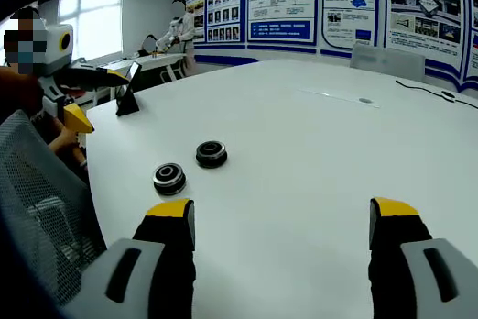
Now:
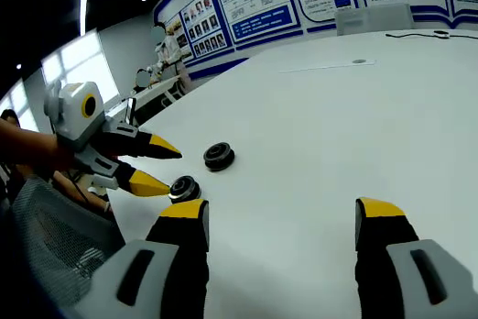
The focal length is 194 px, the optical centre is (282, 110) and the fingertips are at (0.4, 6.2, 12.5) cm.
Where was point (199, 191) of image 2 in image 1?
[185, 182]
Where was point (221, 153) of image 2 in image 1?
[215, 152]
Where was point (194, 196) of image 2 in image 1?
[180, 186]
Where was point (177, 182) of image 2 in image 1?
[164, 167]
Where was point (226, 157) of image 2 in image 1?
[219, 157]
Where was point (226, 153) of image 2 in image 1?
[220, 154]
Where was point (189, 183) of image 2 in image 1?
[176, 172]
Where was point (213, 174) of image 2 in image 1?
[202, 170]
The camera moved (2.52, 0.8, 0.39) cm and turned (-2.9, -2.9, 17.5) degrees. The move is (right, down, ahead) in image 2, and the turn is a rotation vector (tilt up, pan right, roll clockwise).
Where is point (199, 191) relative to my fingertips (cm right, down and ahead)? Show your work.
Match in image 1: (185, 182)
Lens distortion: too large to triangulate
Estimated depth ≈ 20.4 cm
Right of the camera ≈ -10.0 cm
Down from the camera ≈ 9.7 cm
Offset = (right, down, depth) - fingertips = (-10.0, 9.7, 20.4) - (0.4, 6.2, 12.5) = (-10.4, 3.5, 7.9) cm
Between the fingers? no
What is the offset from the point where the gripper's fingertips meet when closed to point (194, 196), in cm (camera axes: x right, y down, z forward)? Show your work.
Match in image 1: (180, 186)
Lens distortion: too large to triangulate
Estimated depth ≈ 19.5 cm
Right of the camera ≈ -10.3 cm
Down from the camera ≈ 10.1 cm
Offset = (right, down, depth) - fingertips = (-10.3, 10.1, 19.5) - (0.4, 6.2, 12.5) = (-10.7, 3.9, 7.0) cm
Between the fingers? no
